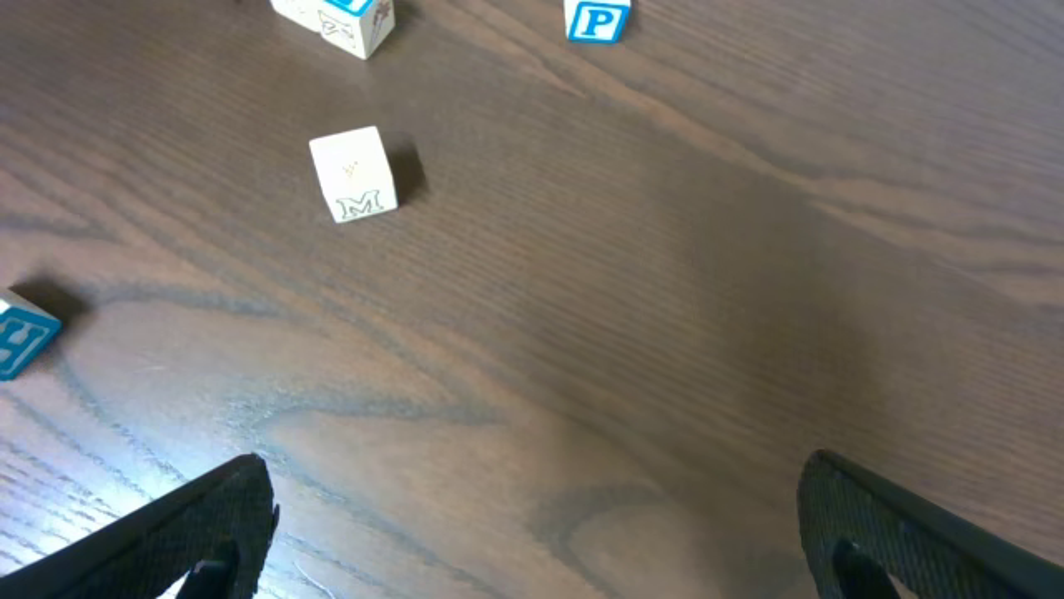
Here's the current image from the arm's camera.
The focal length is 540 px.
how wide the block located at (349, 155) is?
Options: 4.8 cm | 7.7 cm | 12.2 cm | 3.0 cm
3.0 cm
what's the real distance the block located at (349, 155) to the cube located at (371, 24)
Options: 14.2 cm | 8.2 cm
8.2 cm
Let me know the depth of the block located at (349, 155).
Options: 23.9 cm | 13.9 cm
23.9 cm
